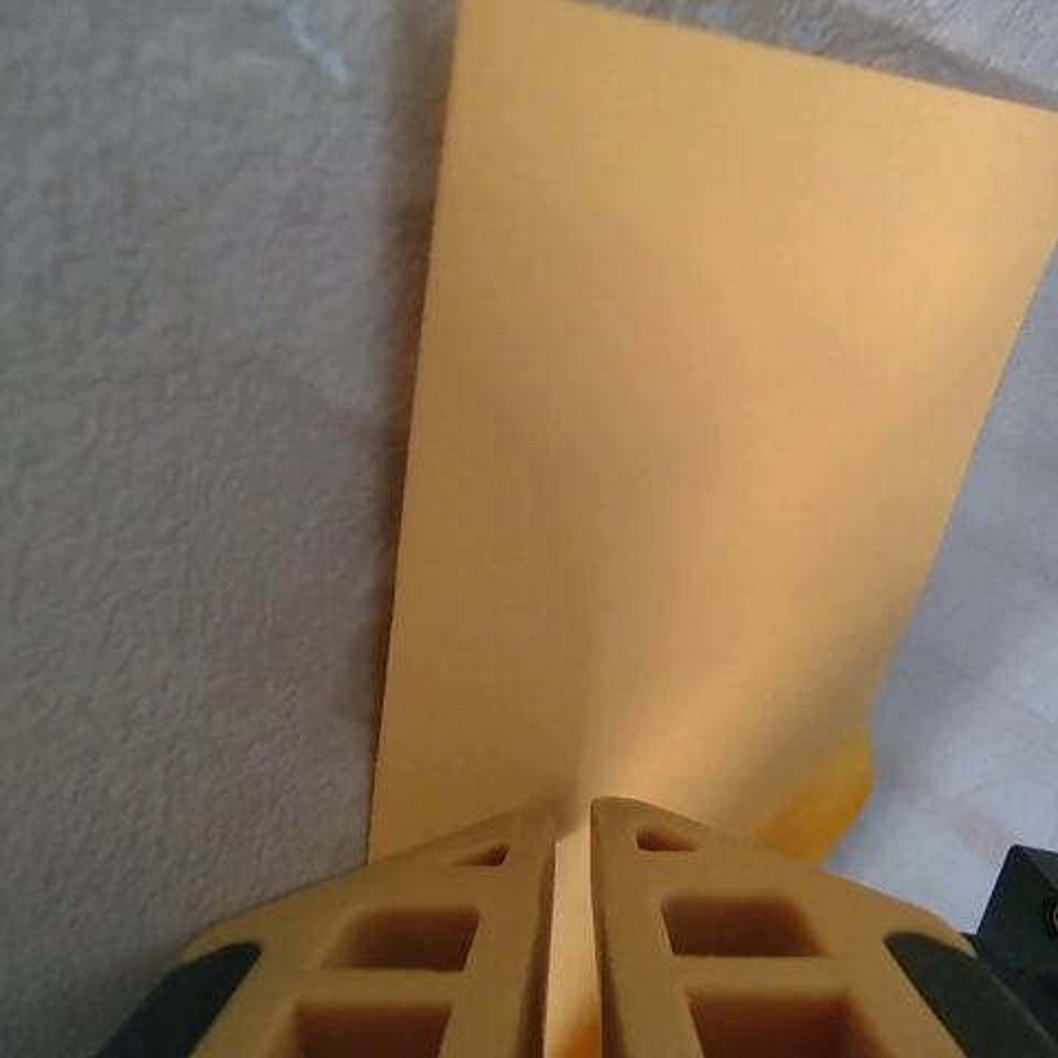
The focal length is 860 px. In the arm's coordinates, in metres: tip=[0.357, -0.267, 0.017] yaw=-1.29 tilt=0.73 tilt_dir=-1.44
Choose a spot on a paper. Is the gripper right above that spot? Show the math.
Paper: pixel (732, 281)
Where the gripper would land: (558, 832)
Offset right in the picture ≈ 0.017 m
Offset up in the picture ≈ 0.058 m
Picture right, in the arm's axes = (cos(yaw), sin(yaw)) = (cos(-1.29), sin(-1.29)) = (0.277, -0.961)
Picture up, in the arm's axes = (-sin(yaw), cos(yaw)) = (0.961, 0.277)
Move = offset right * picture right + offset up * picture up = 0.017 * (0.277, -0.961) + 0.058 * (0.961, 0.277) = (0.060, 0.000) m
New position = tip + move = (0.357, -0.267) + (0.060, 0.000) = (0.417, -0.267) m
Distance to move = sqrt(0.060^2 + 0.000^2) = 0.060 m
Lined up (within 0.02 m)? 0.060 >= 0.02, so no
